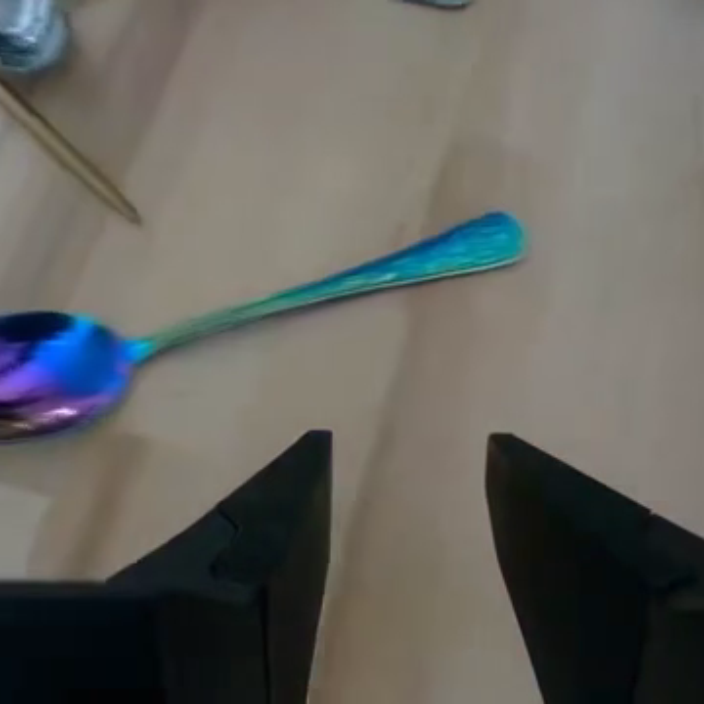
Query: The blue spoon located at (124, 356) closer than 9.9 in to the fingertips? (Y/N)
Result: Y
